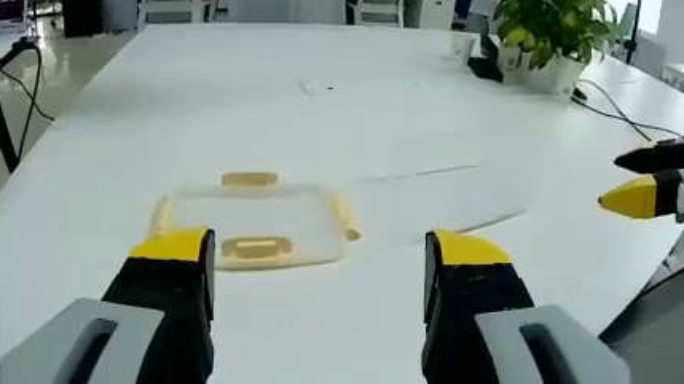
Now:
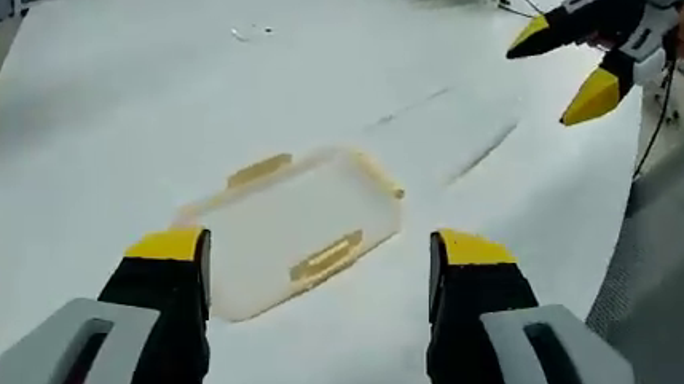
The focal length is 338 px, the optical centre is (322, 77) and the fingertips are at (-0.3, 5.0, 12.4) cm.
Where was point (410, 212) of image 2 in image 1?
[357, 253]
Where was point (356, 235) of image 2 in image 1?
[284, 241]
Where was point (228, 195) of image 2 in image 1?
[219, 190]
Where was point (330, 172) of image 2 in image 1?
[309, 201]
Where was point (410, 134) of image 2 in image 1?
[403, 194]
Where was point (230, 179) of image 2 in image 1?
[224, 177]
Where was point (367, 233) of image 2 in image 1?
[300, 248]
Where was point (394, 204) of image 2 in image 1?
[343, 241]
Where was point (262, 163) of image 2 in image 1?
[253, 174]
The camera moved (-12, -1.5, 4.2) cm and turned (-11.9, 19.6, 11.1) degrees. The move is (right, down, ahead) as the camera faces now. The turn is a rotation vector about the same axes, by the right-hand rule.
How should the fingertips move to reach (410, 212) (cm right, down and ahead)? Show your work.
In image 1: (357, 253)
Lens distortion: large, but it has little effect on this depth
Corrected for the turn = (357, 253) rotated by (11.9, -19.6, -11.1) degrees = (267, 174)
Shift in x = 267 - 410 = -143 px
Pixels from centre = 267 - 322 = -55 px
Depth = (focal length · move right - pixels from centre · move ahead) / shift = (338 · (-12) - (-55) · 4.2) / (-143) = (-4056 - (-231)) / (-143) = -3825 / (-143) = 26.7 cm
Right of the camera ≈ 7.6 cm
Down from the camera ≈ 11.7 cm
From the fingertips = (right, down, depth) - fingertips = (7.6, 11.7, 26.7) - (-0.3, 5.0, 12.4) = (7.9, 6.7, 14.3) cm
If I closed now, would that point be between the fingertips? no
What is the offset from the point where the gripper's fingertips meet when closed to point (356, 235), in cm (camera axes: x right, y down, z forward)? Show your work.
In image 1: (284, 241)
Lens distortion: large, but it has little effect on this depth
Corrected for the turn = (284, 241) rotated by (11.9, -19.6, -11.1) degrees = (193, 186)
Shift in x = 193 - 356 = -163 px
Pixels from centre = 193 - 322 = -129 px
Depth = (focal length · move right - pixels from centre · move ahead) / shift = (338 · (-12) - (-129) · 4.2) / (-163) = (-4056 - (-541.8)) / (-163) = -3514.2 / (-163) = 21.6 cm
Right of the camera ≈ 2.4 cm
Down from the camera ≈ 10.9 cm
From the fingertips = (right, down, depth) - fingertips = (2.4, 10.9, 21.6) - (-0.3, 5.0, 12.4) = (2.7, 5.9, 9.2) cm
If I closed now, would that point be between the fingertips? no
